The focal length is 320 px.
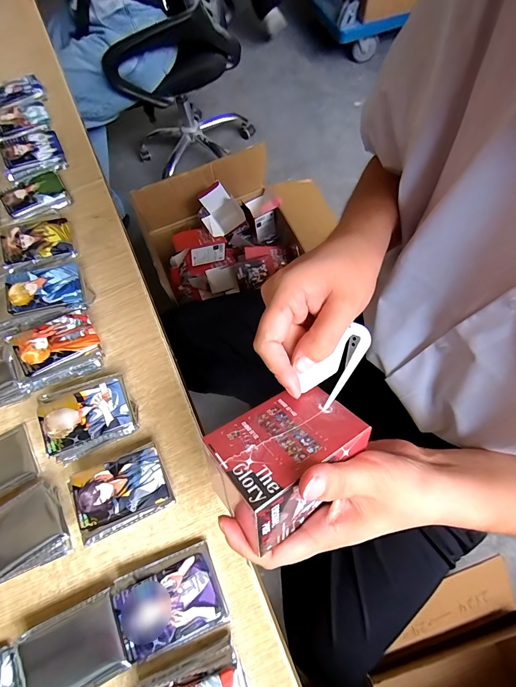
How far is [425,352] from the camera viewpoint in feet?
1.126

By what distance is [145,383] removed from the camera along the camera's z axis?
37.1cm

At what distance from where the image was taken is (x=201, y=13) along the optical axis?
43.86 inches

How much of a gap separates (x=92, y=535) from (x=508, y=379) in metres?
0.391

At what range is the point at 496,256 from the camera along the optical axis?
0.255 metres

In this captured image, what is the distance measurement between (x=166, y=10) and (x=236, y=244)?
878 mm

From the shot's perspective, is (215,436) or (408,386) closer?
(215,436)

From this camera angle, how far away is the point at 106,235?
46.0 cm

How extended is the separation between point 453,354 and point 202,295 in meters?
0.667

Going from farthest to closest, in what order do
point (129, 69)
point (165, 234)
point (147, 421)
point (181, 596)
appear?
point (129, 69) > point (165, 234) > point (147, 421) > point (181, 596)

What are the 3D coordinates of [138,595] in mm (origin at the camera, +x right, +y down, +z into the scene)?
(-107, 223, 274)

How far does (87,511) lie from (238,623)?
0.171 m

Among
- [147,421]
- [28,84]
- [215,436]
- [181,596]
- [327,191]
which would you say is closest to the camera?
[215,436]

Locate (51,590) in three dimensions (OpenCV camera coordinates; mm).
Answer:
(-200, 239, 296)

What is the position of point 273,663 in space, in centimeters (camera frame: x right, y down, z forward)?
(1.2, 27.6, 26.9)

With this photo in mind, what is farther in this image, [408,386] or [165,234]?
[165,234]

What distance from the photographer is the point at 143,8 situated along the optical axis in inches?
43.63

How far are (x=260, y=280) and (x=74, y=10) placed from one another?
4.265ft

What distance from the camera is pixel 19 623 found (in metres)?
0.287

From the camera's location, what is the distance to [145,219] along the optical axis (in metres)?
0.820

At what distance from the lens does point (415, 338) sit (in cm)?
35.2

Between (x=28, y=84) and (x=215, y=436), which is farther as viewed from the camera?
(x=28, y=84)

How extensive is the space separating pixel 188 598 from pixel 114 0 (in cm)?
166.6
